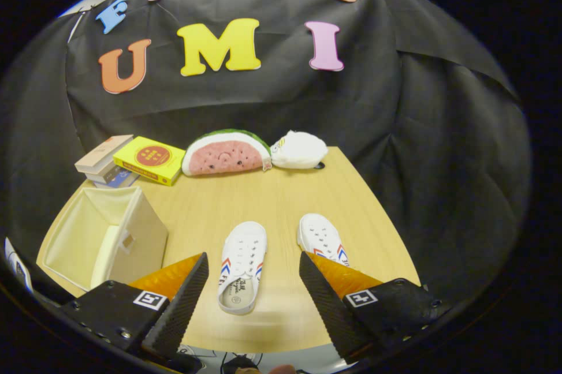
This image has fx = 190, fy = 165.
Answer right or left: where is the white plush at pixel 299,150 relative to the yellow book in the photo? Right.
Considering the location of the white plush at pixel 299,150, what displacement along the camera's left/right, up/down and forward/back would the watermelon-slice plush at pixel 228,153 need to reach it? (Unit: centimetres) 22.9cm right; 1.2cm up; 0.6cm forward.
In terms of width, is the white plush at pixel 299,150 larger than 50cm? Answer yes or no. No.
